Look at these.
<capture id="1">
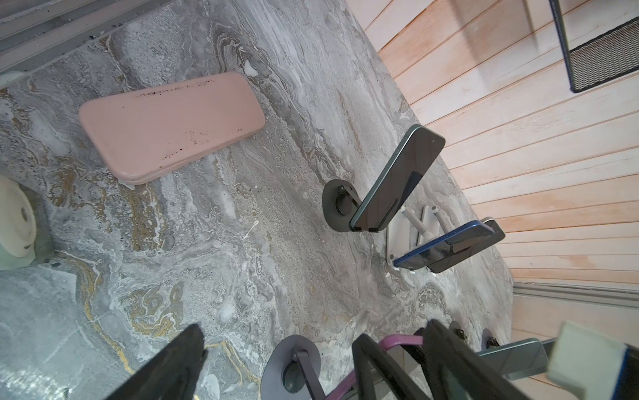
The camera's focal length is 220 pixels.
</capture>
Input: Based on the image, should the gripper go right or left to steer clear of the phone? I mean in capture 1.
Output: left
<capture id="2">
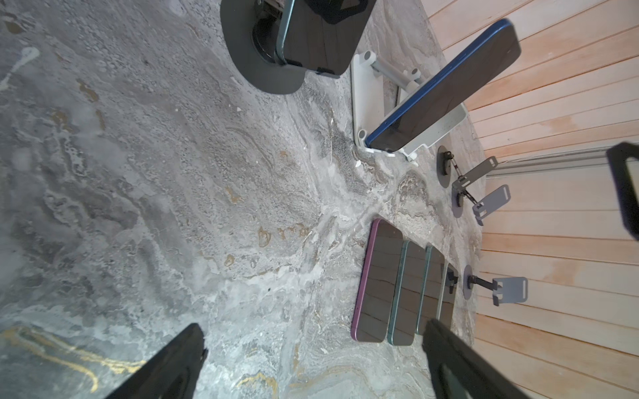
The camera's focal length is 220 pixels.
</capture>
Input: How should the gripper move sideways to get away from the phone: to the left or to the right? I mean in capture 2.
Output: left
